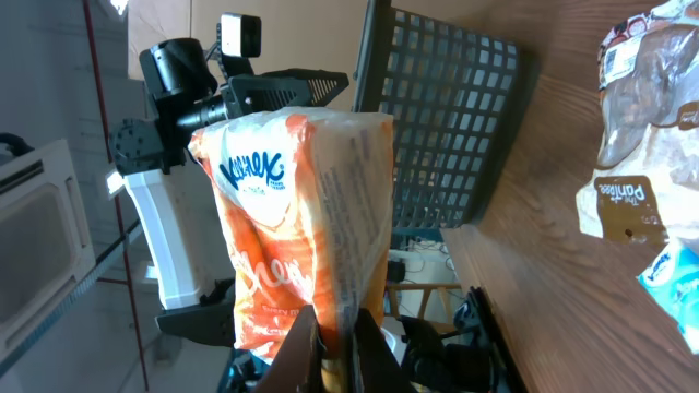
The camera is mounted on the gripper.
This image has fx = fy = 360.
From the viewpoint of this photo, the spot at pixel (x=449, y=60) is 528 millimetres away.
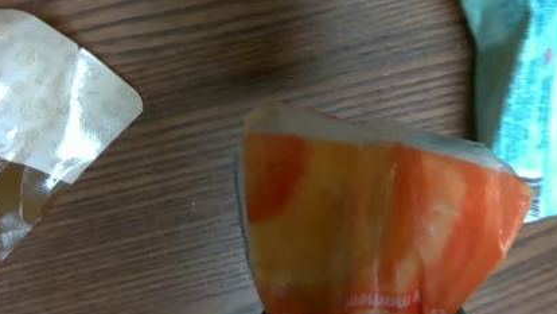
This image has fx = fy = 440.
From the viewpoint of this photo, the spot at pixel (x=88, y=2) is 151 millimetres away.
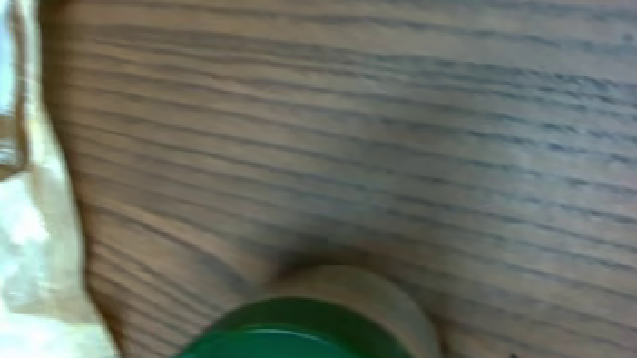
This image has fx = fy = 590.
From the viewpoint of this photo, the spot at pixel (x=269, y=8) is 201 millimetres away.
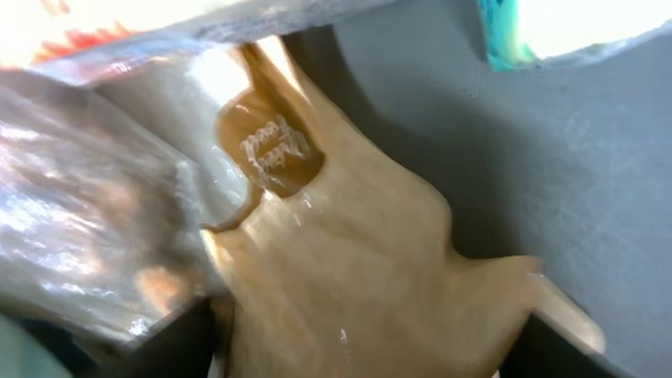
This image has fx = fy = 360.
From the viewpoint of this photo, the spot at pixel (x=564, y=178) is 81 millimetres away.
